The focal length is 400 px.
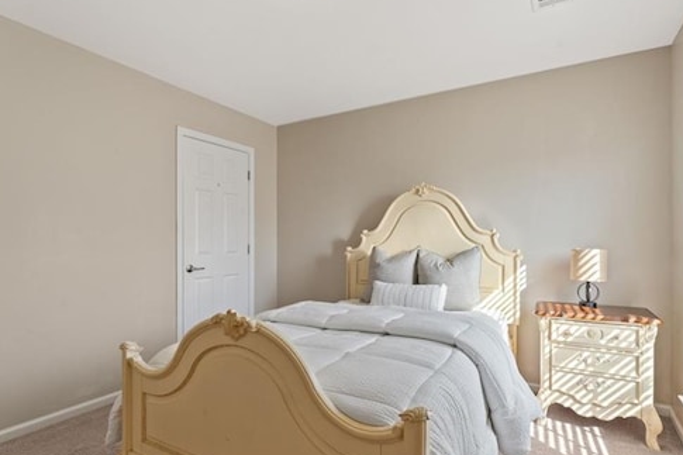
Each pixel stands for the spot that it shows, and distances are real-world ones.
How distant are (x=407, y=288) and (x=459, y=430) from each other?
1460 millimetres

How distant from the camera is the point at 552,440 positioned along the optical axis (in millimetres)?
2209

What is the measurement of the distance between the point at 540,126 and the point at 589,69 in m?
0.49

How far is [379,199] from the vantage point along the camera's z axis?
3.63 m

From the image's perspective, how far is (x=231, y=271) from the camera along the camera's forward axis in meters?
3.85

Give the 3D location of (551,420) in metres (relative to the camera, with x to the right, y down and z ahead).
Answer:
(1.35, 1.24, 2.45)

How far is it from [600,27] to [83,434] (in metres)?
3.93

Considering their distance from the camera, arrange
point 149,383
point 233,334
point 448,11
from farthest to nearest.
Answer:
point 448,11
point 149,383
point 233,334

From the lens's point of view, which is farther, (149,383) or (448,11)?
(448,11)

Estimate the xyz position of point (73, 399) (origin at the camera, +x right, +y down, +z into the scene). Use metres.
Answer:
(-1.73, 1.12, 2.73)

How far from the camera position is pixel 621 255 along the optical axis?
2610 millimetres

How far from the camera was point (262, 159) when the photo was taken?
417cm

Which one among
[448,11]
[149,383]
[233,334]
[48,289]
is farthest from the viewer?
[48,289]

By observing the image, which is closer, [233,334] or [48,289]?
[233,334]

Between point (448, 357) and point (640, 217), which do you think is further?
point (640, 217)

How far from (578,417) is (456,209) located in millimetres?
1644

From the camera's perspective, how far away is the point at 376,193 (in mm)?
3641

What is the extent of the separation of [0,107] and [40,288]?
41.8 inches

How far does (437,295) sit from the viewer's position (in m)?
2.67

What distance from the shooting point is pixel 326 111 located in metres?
3.88

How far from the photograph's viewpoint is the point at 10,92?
248 cm

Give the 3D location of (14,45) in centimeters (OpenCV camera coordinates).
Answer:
(-188, -105, 249)

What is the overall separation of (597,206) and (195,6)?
2840mm
